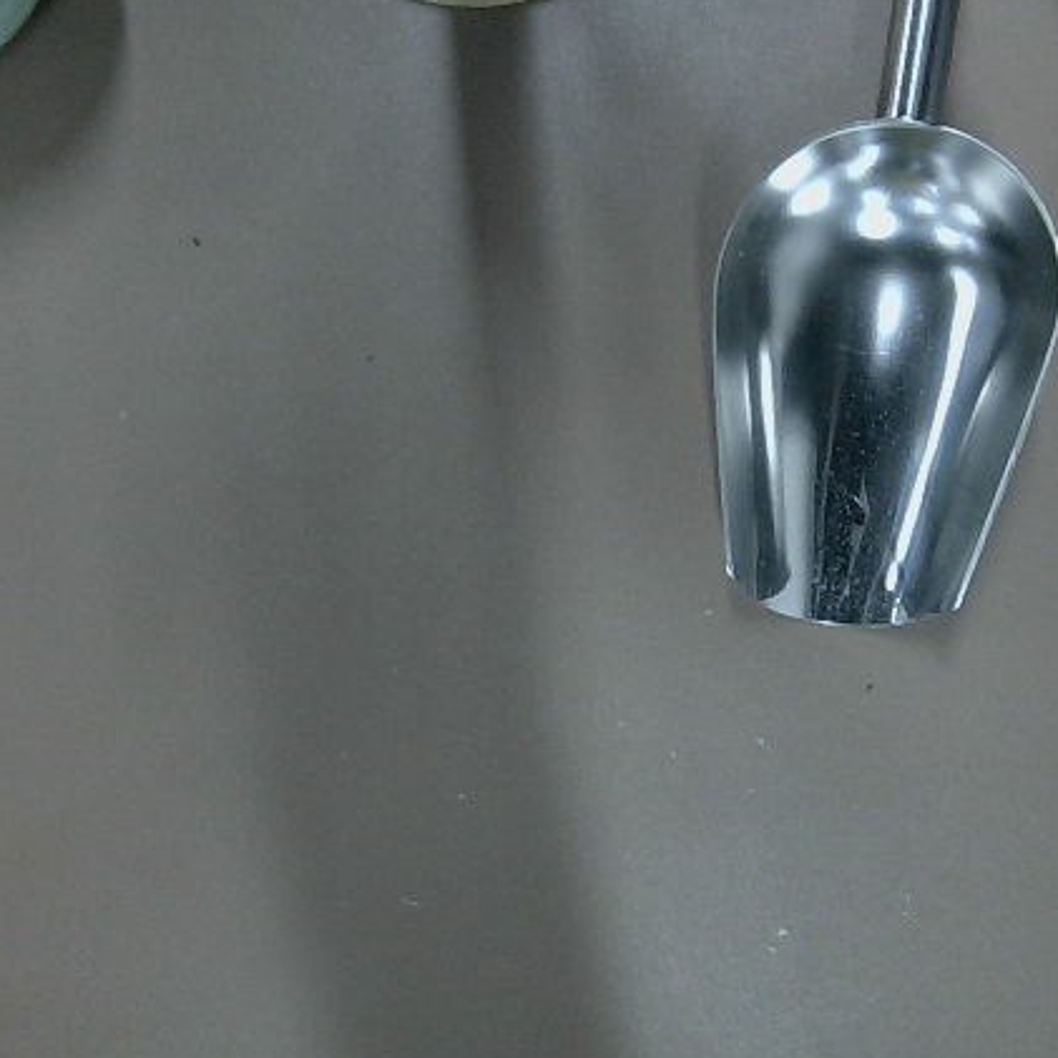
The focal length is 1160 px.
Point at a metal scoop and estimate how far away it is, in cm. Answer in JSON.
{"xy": [888, 267], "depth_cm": 33.1}
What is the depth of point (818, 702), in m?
0.362
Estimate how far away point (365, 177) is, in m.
0.365
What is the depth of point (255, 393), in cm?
36.3
